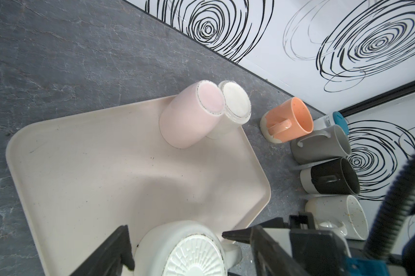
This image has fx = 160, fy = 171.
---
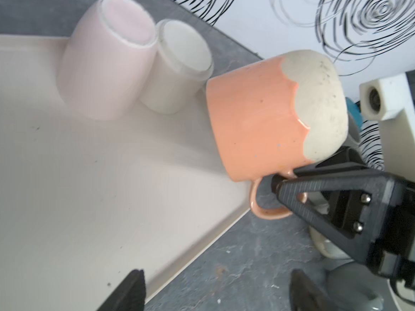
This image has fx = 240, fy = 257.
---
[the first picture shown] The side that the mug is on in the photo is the right.
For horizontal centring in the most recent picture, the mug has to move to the left.
